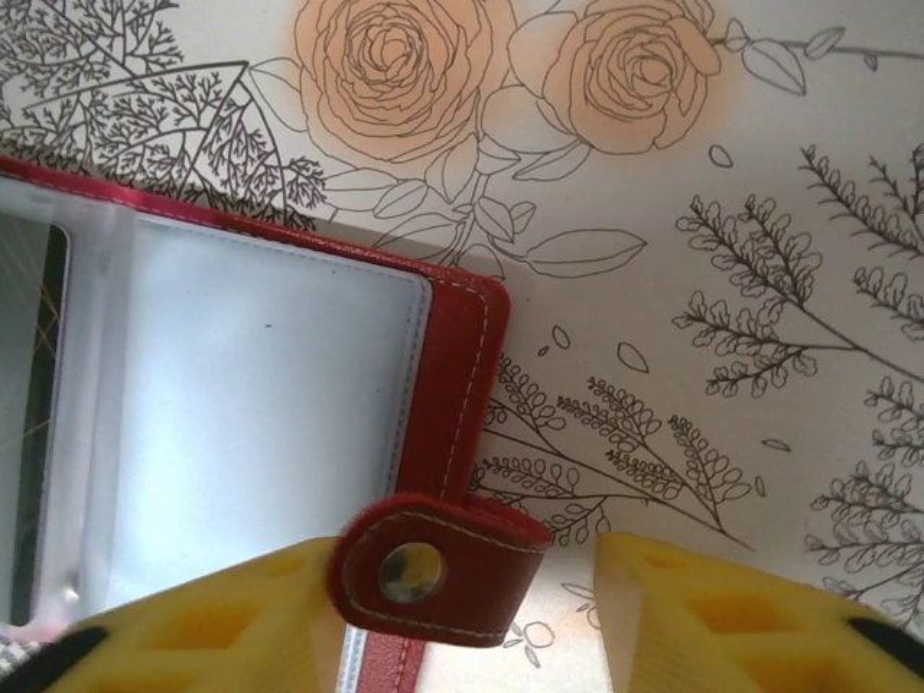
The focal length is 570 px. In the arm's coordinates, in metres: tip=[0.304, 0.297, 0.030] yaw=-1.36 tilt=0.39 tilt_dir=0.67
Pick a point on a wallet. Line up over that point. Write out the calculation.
Wallet: at (233, 389)
Spot straight below the gripper: (473, 560)
Error right in the picture ≈ -0.050 m
Error up in the picture ≈ 0.026 m
Picture right, in the arm's axes = (cos(yaw), sin(yaw)) = (cos(-1.36), sin(-1.36)) = (0.209, -0.978)
Picture up, in the arm's axes = (-sin(yaw), cos(yaw)) = (0.978, 0.209)
Move = error right · picture right + error up · picture up = -0.050 · (0.209, -0.978) + 0.026 · (0.978, 0.209) = (0.015, 0.054) m
Target = tip + move = (0.304, 0.297) + (0.015, 0.054) = (0.319, 0.351) m
Length of the move = √(0.015² + 0.054²) = 0.056 m
Lined up to begin with (within 0.02 m)? 0.056 ≥ 0.02, so no
